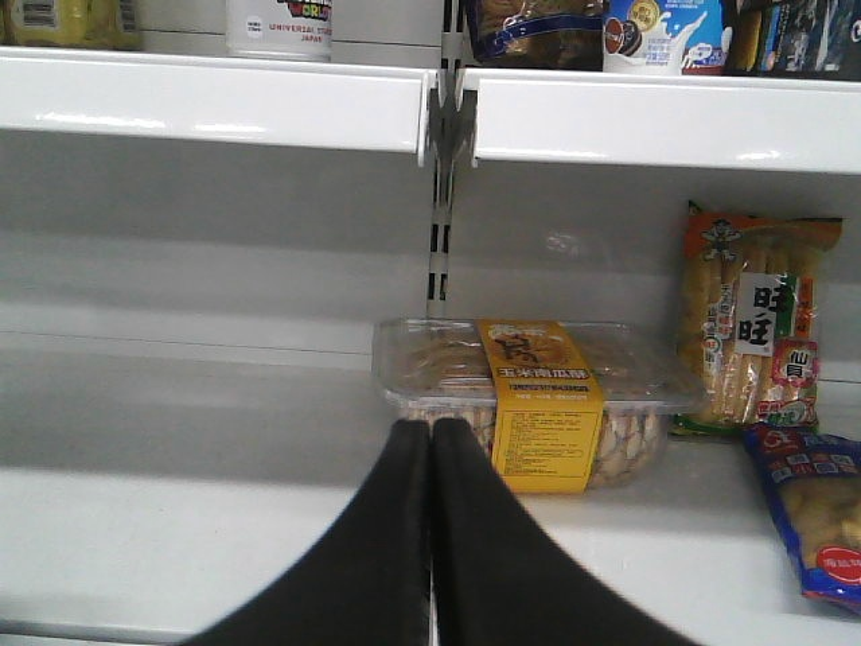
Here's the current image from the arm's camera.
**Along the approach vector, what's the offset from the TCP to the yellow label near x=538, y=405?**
289mm from the fingertips.

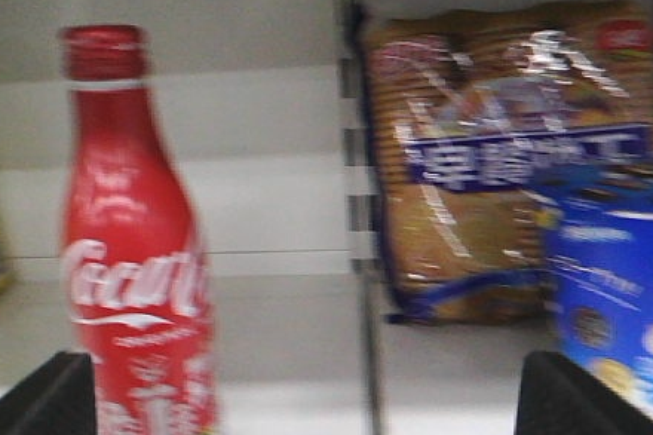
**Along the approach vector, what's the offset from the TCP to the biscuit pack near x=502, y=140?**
309mm from the fingertips.

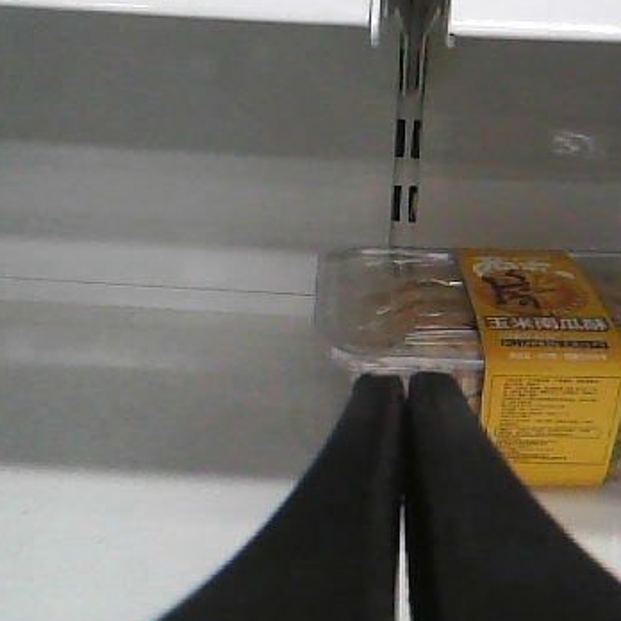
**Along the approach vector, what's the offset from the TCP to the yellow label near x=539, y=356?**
280mm from the fingertips.

